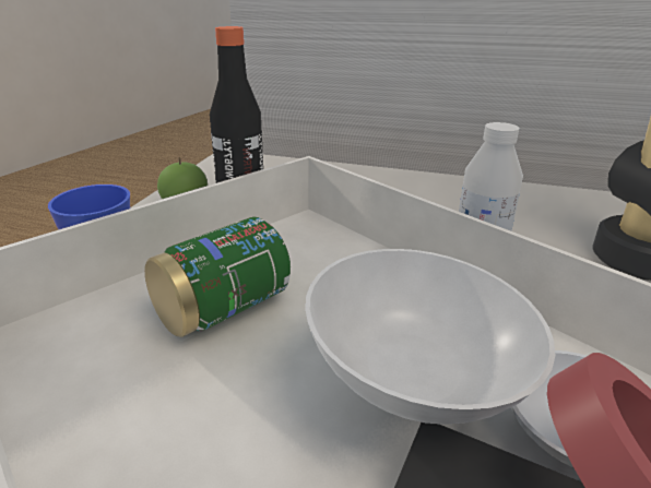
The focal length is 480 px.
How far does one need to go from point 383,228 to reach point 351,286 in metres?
0.18

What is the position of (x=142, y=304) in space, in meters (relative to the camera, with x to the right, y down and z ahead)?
(-0.174, 0.057, 0.447)

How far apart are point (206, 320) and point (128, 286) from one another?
13.4cm

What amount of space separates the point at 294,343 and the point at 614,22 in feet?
2.19

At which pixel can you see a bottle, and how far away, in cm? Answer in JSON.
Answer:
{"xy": [234, 111], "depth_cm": 51.7}

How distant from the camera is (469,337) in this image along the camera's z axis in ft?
1.18

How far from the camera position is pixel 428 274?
0.38m

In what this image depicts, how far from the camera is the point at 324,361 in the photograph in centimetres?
38.7

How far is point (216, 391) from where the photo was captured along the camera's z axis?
14.07 inches

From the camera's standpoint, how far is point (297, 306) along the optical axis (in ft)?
1.47

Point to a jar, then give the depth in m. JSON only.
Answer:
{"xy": [216, 275], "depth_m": 0.381}

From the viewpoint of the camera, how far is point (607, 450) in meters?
0.21

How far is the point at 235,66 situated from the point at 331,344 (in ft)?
1.09

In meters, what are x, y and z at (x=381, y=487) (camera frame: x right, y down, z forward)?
(0.033, 0.146, 0.297)

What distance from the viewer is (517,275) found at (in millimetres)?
438

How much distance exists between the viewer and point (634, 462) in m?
0.20

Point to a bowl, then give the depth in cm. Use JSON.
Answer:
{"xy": [428, 335], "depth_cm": 36.9}
